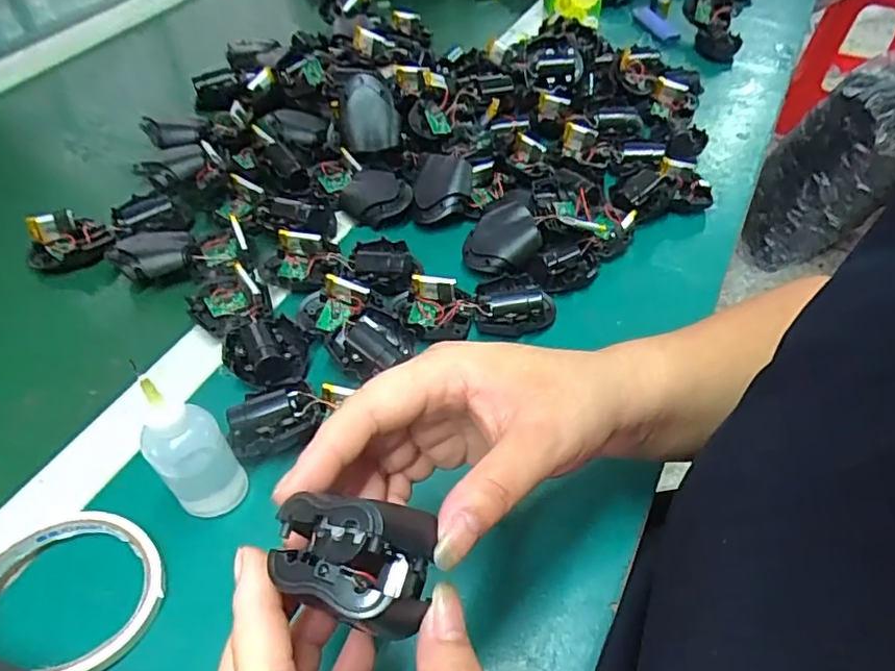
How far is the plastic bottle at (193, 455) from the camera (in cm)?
31.4
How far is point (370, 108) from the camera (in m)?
0.510
